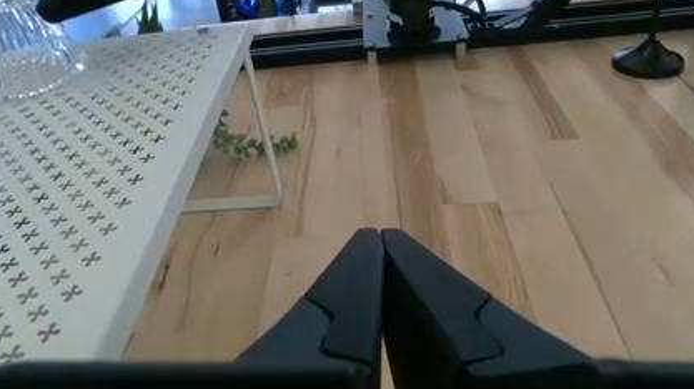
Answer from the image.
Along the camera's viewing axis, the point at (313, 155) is 0.522 metres out.
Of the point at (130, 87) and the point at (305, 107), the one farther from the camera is the point at (305, 107).
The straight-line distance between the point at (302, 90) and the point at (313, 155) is 0.143 metres.
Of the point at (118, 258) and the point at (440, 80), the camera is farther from the point at (440, 80).
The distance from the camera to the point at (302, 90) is 0.635 metres.
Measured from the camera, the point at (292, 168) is 0.508 metres away.
